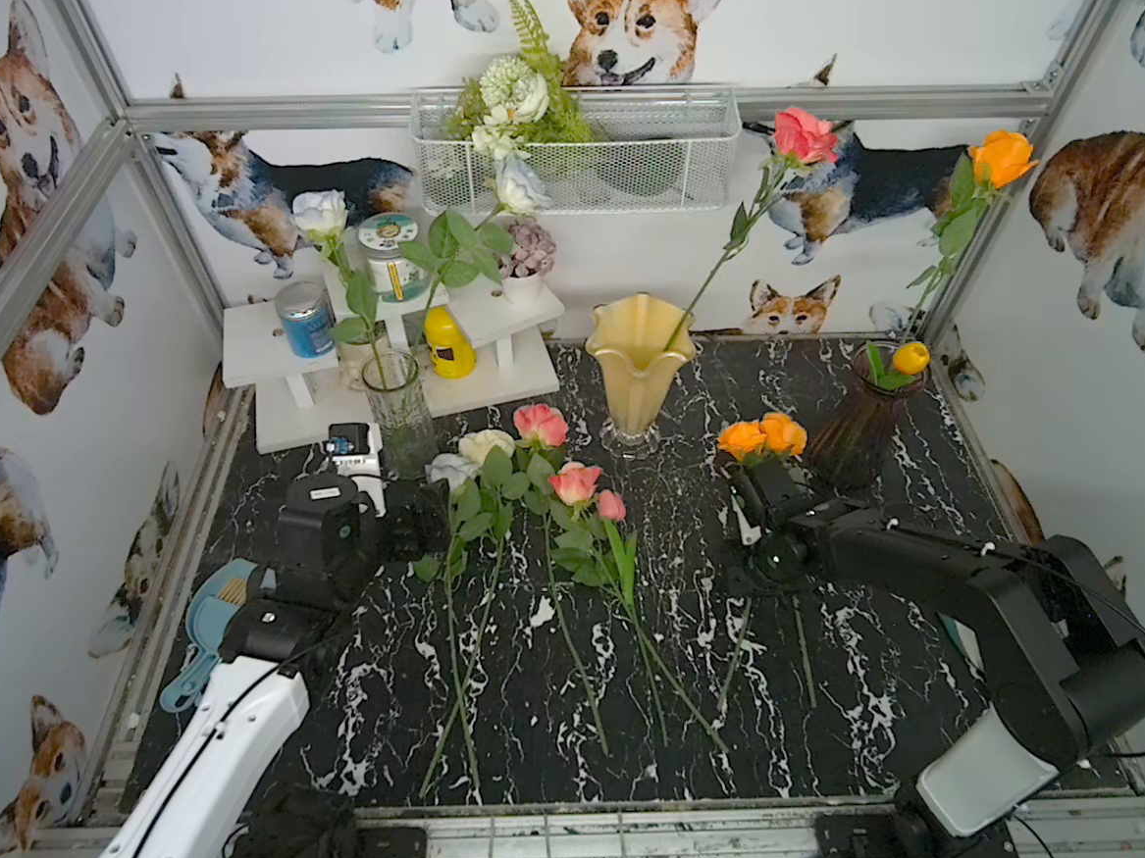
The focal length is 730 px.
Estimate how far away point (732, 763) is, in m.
0.82
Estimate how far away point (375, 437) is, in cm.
71.3
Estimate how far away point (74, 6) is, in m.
0.83
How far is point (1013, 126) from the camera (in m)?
1.00
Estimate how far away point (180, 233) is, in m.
1.07
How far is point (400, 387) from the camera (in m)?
0.92
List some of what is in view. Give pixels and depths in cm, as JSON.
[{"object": "small pink tulip", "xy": [613, 508], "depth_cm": 99.5}, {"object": "clear glass cylinder vase", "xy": [398, 405], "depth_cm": 98.9}, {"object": "blue tin can", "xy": [307, 308], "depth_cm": 95.4}, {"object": "green white artificial bouquet", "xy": [523, 104], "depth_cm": 79.0}, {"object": "white wire mesh basket", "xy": [649, 147], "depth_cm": 86.3}, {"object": "dark purple ribbed vase", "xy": [894, 372], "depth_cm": 81.4}]
